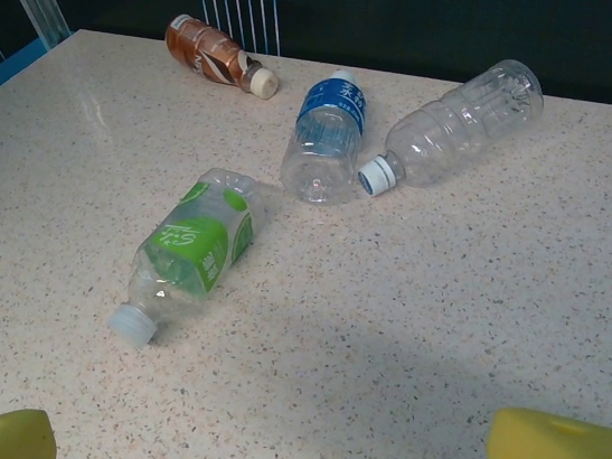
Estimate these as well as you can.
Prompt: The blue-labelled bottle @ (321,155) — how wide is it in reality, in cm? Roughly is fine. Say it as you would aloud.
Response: six centimetres

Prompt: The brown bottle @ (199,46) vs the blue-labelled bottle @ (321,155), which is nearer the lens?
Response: the blue-labelled bottle

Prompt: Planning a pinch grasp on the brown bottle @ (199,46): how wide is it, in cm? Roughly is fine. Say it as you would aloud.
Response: five centimetres

